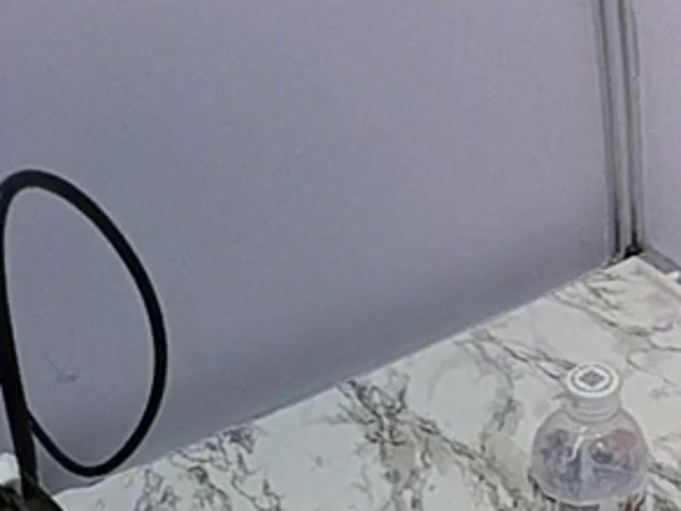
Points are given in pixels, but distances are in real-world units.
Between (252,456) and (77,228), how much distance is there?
25.5cm

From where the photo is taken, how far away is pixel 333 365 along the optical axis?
0.83 metres

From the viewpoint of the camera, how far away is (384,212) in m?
0.79

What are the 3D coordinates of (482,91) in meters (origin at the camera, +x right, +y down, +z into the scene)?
(0.141, -0.162, 0.781)

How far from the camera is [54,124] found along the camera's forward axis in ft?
2.05

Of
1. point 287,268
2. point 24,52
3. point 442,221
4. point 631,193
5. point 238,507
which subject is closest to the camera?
point 24,52

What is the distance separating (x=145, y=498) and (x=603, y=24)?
660 mm

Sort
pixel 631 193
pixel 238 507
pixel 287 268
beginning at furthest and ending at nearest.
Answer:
pixel 631 193
pixel 287 268
pixel 238 507

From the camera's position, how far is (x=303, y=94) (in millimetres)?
706

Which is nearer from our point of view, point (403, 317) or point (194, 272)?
point (194, 272)

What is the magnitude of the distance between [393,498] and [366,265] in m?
0.25

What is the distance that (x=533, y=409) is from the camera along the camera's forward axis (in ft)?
2.24

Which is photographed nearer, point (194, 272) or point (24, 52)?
point (24, 52)

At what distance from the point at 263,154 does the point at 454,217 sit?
22.1 centimetres

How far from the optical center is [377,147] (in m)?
0.76

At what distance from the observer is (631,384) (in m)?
0.68

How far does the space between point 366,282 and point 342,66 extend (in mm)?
220

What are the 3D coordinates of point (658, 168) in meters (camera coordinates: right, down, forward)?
(0.348, -0.098, 0.830)

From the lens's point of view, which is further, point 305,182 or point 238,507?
point 305,182

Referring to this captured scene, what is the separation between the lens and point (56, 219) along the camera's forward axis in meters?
0.66

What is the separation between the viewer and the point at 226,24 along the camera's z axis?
654 mm

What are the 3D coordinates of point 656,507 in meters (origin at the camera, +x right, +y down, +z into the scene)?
(0.244, 0.186, 0.560)

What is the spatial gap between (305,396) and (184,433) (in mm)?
132
